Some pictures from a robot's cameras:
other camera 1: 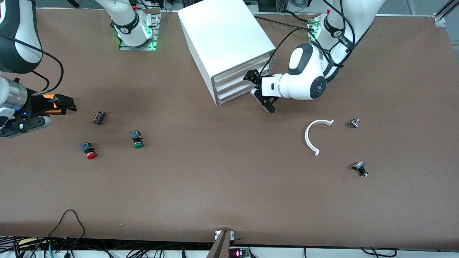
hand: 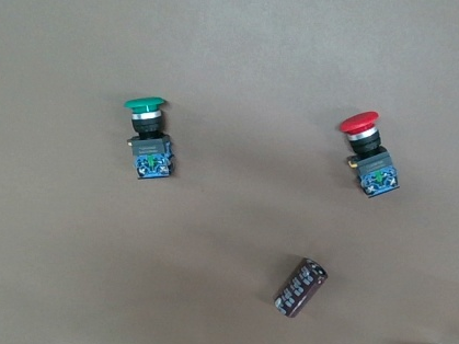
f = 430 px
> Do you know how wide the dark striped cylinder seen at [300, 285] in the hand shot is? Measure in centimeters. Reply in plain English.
The width of the dark striped cylinder seen at [300, 285] in the hand shot is 3.3 centimeters.
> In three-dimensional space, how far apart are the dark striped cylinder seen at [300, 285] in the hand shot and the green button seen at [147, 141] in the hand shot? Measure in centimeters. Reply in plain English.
A string stretched from the dark striped cylinder seen at [300, 285] in the hand shot to the green button seen at [147, 141] in the hand shot would measure 21.8 centimeters.
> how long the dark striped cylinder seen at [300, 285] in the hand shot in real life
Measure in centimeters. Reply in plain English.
A ruler laid along the dark striped cylinder seen at [300, 285] in the hand shot would read about 6.7 centimeters.
